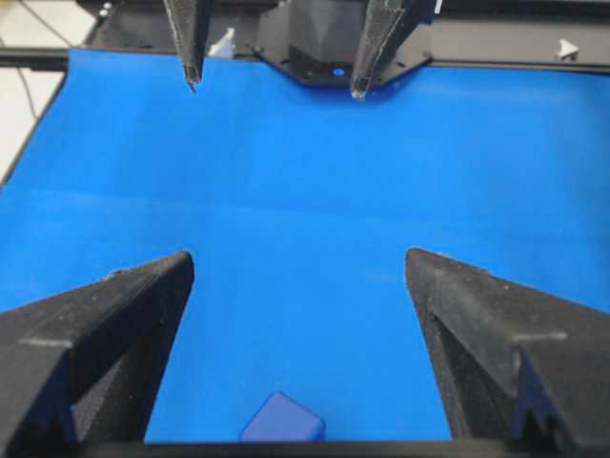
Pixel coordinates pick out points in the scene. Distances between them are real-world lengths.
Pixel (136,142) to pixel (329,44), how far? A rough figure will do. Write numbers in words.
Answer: Twenty-three centimetres.
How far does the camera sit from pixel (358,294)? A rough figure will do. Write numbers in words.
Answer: Forty-eight centimetres.
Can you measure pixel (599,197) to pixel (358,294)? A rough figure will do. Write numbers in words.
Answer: Twenty-five centimetres.
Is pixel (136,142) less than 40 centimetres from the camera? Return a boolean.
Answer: False
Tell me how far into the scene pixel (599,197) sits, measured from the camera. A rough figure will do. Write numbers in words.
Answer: Fifty-six centimetres.
